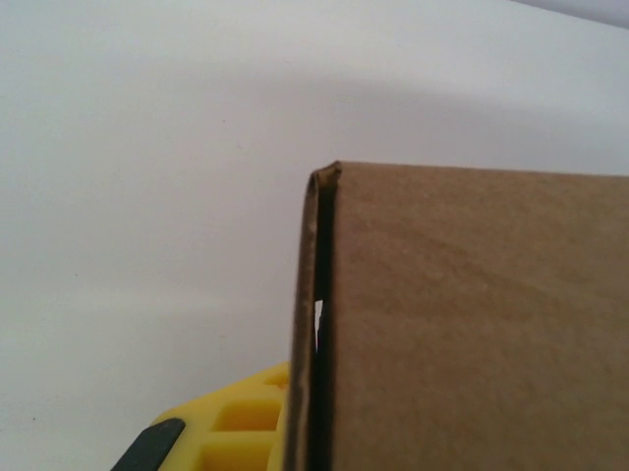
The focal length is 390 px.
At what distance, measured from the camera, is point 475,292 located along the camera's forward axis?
0.069 meters

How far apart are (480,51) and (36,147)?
41.1cm

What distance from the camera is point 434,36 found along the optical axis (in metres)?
0.391

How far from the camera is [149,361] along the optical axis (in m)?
0.220

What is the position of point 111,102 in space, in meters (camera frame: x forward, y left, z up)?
(0.271, 0.141, 0.094)

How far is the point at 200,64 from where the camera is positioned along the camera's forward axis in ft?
0.993

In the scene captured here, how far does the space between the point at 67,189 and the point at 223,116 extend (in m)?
0.118

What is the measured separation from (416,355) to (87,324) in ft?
0.708

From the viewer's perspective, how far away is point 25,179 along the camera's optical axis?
0.778 feet

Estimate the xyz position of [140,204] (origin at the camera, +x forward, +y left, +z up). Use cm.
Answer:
(25.1, 11.2, 2.0)

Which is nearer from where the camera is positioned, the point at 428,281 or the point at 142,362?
the point at 428,281

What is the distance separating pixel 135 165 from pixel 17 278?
9.6 centimetres

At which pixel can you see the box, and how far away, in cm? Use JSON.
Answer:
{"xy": [471, 324], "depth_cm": 6.5}

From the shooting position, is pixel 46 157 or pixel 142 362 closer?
pixel 142 362

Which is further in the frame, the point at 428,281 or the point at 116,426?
the point at 116,426

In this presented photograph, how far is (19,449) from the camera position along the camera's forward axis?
191 millimetres

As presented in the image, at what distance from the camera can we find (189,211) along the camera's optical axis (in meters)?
0.258

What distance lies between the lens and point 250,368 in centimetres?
23.4
